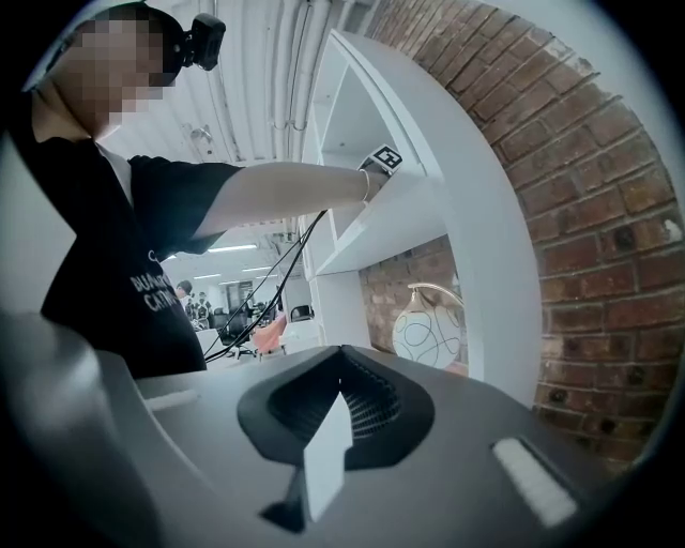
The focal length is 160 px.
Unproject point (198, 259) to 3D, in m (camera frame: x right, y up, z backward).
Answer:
(-3.981, 0.301, -3.583)

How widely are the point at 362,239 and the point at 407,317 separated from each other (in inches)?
6.59

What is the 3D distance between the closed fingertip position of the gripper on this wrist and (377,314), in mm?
819

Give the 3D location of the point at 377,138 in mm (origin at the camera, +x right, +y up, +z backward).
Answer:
(99, 385, -390)

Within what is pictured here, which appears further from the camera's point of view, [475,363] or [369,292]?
[369,292]

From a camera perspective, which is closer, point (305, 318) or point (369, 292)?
point (369, 292)

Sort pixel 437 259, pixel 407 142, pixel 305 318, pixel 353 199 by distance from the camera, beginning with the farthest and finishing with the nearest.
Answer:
1. pixel 305 318
2. pixel 437 259
3. pixel 353 199
4. pixel 407 142

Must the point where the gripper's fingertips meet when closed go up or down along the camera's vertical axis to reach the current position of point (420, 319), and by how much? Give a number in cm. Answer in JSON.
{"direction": "down", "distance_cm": 3.2}

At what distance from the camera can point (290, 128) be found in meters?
1.112

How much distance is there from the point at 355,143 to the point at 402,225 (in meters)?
0.341

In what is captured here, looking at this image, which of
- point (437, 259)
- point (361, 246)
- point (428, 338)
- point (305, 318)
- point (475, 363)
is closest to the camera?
point (475, 363)

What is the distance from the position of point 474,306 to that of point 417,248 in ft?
1.555

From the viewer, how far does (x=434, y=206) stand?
191 millimetres

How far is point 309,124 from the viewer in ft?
1.865

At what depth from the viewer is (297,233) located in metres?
3.444

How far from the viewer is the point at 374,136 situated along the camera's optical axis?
0.382 meters

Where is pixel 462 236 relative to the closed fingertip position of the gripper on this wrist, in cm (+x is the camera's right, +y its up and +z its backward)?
(9.5, 7.8, 0.4)

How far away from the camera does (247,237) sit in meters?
3.643

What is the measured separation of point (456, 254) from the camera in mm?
110

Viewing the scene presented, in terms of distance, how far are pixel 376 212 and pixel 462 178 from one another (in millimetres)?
112

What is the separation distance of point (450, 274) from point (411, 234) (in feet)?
0.691

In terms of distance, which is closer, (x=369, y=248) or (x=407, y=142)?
(x=407, y=142)

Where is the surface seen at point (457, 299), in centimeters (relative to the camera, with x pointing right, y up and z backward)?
(17.4, -4.4, -21.5)

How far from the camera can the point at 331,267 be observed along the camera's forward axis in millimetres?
570

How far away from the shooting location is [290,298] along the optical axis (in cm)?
294.6

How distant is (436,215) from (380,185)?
0.137 m

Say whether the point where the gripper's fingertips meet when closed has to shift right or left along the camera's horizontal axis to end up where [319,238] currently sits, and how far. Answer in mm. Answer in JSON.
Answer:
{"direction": "left", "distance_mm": 113}
